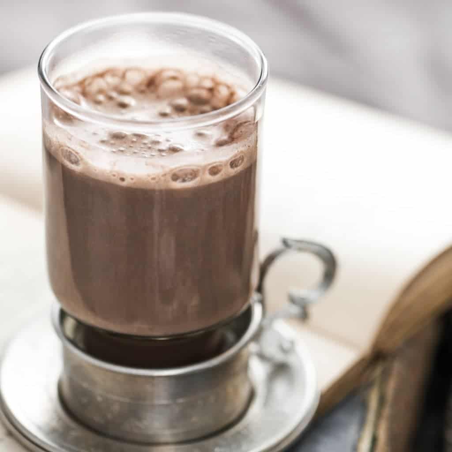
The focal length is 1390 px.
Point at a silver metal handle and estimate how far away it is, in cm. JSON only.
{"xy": [295, 297], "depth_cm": 47.6}
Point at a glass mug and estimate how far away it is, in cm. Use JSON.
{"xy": [151, 171], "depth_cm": 40.4}
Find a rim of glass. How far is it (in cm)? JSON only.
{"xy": [156, 122], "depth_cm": 39.6}
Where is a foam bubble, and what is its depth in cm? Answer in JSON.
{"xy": [185, 175], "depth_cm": 40.7}
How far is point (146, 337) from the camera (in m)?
0.438
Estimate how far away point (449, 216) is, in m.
0.573
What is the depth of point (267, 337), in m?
0.501
